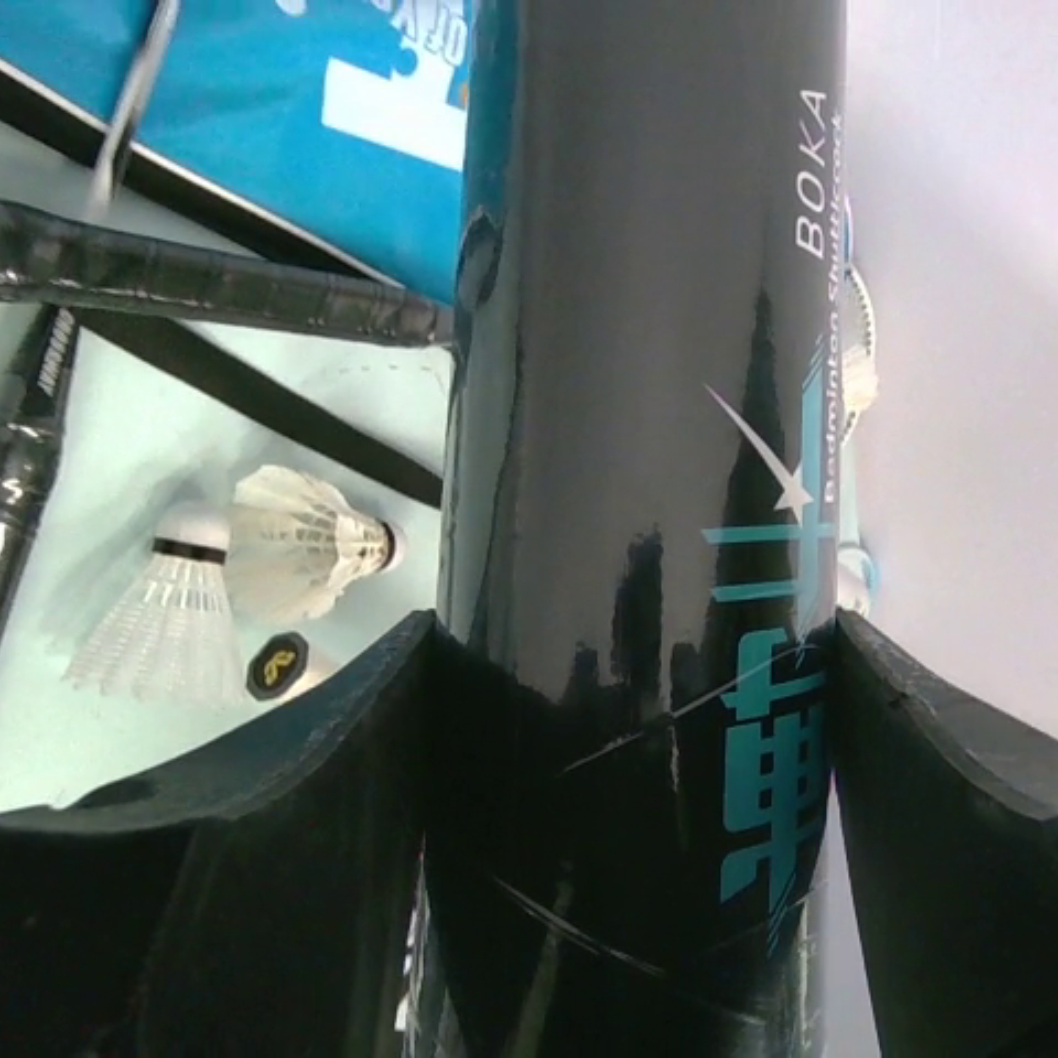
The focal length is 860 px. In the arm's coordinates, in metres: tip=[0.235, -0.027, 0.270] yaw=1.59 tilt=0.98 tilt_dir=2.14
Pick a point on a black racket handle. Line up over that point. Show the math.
Black racket handle: at (29, 254)
Spot straight below the gripper: (76, 404)
Gap right in the picture ≈ -0.006 m
Gap up in the picture ≈ 0.050 m
Picture right, in the arm's axes = (cos(yaw), sin(yaw)) = (cos(1.59), sin(1.59)) = (-0.019, 1.000)
Picture up, in the arm's axes = (-sin(yaw), cos(yaw)) = (-1.000, -0.019)
Move = gap right × picture right + gap up × picture up = -0.006 × (-0.019, 1.000) + 0.050 × (-1.000, -0.019) = (-0.050, -0.007) m
Goal = tip + move = (0.235, -0.027) + (-0.050, -0.007) = (0.185, -0.034) m
Distance to move = √((-0.050)² + (-0.007)²) = 0.050 m
Lined up already (within 0.02 m)? 0.050 ≥ 0.02, so no
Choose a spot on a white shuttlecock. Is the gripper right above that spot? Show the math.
White shuttlecock: at (303, 545)
Spot straight below the gripper: (76, 404)
Gap right in the picture ≈ 0.068 m
Gap up in the picture ≈ -0.077 m
Picture right, in the arm's axes = (cos(yaw), sin(yaw)) = (cos(1.59), sin(1.59)) = (-0.019, 1.000)
Picture up, in the arm's axes = (-sin(yaw), cos(yaw)) = (-1.000, -0.019)
Move = gap right × picture right + gap up × picture up = 0.068 × (-0.019, 1.000) + (-0.077) × (-1.000, -0.019) = (0.076, 0.069) m
Goal = tip + move = (0.235, -0.027) + (0.076, 0.069) = (0.311, 0.042) m
Distance to move = √(0.076² + 0.069²) = 0.103 m
Lined up (within 0.02 m)? 0.103 ≥ 0.02, so no
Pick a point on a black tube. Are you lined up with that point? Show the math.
Black tube: at (635, 596)
Spot straight below the gripper: (76, 404)
Gap right in the picture ≈ -0.022 m, ignoring height (the point only appears right of the landing spot because of the viewpoint)
Gap up in the picture ≈ 0.023 m, ignoring height (the point only appears below the landing spot because of the viewpoint)
Picture right, in the arm's axes = (cos(yaw), sin(yaw)) = (cos(1.59), sin(1.59)) = (-0.019, 1.000)
Picture up, in the arm's axes = (-sin(yaw), cos(yaw)) = (-1.000, -0.019)
Move = gap right × picture right + gap up × picture up = -0.022 × (-0.019, 1.000) + 0.023 × (-1.000, -0.019) = (-0.023, -0.022) m
Goal = tip + move = (0.235, -0.027) + (-0.023, -0.022) = (0.212, -0.049) m
Distance to move = √((-0.023)² + (-0.022)²) = 0.032 m
Lined up (within 0.02 m)? 0.032 ≥ 0.02, so no
